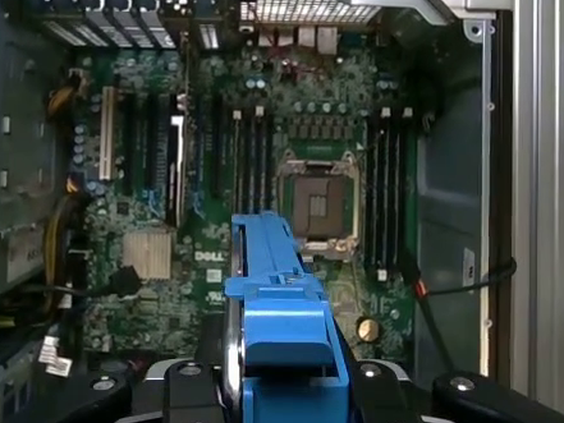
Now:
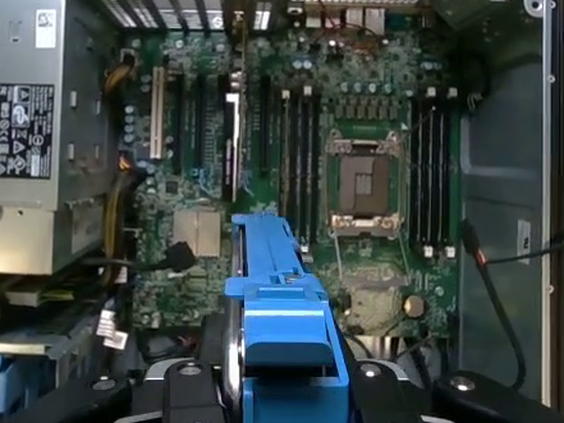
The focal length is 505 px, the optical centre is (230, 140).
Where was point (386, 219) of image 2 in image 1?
[341, 241]
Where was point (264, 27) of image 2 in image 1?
[215, 46]
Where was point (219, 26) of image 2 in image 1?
[171, 44]
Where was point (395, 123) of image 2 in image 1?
[351, 143]
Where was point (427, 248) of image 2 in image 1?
[381, 272]
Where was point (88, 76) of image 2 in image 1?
[29, 98]
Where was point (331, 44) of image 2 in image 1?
[285, 63]
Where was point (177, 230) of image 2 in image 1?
[127, 252]
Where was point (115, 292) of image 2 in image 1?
[59, 317]
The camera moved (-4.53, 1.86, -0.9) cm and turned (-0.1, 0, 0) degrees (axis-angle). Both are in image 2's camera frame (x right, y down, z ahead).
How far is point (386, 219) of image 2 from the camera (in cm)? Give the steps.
Match in image 1: (341, 241)
Lens distortion: small
With the camera's turn undone = (341, 241) rotated by (0.1, 0, 0) degrees = (341, 240)
Shift in x = 341 - 386 = -45 px
Pixels from centre = 341 - 230 = 111 px
Depth = (focal length * move right - pixels from centre * move ahead) / shift = (505 * (-4.53) - 111 * (-0.9)) / (-45) = (-2287.65 - (-99.9)) / (-45) = -2187.75 / (-45) = 48.6 cm
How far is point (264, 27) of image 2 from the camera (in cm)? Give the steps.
Match in image 1: (215, 46)
Lens distortion: small
With the camera's turn undone = (215, 46) rotated by (0.1, 0, 0) degrees = (215, 45)
Shift in x = 215 - 264 = -49 px
Pixels from centre = 215 - 230 = -15 px
Depth = (focal length * move right - pixels from centre * move ahead) / shift = (505 * (-4.53) - (-15) * (-0.9)) / (-49) = (-2287.65 - 13.5) / (-49) = -2301.15 / (-49) = 47.0 cm
